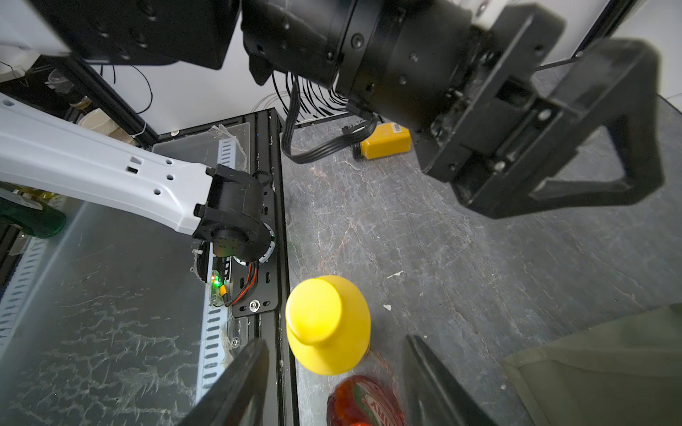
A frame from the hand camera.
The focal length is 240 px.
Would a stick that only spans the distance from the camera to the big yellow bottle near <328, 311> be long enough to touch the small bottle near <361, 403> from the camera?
no
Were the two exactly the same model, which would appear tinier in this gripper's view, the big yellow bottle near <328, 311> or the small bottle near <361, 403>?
the small bottle
